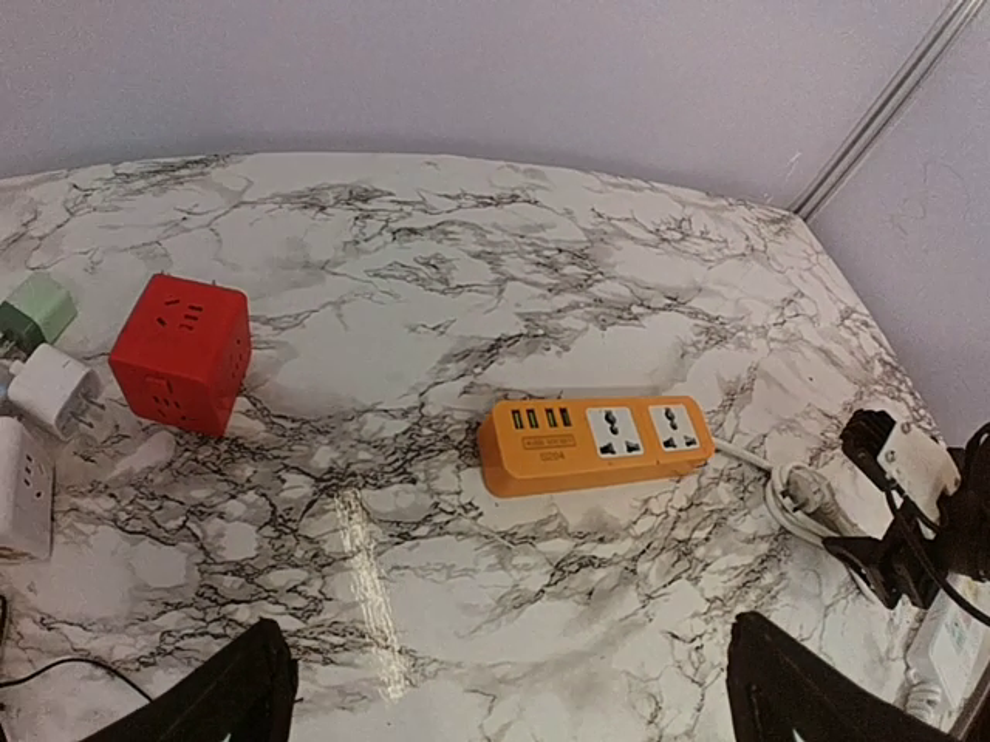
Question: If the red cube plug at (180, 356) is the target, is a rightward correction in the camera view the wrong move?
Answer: yes

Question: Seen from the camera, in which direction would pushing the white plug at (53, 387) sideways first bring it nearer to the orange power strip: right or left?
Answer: right

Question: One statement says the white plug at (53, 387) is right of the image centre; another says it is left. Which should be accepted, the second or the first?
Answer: the second

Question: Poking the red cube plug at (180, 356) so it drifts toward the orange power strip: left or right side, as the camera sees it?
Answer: left

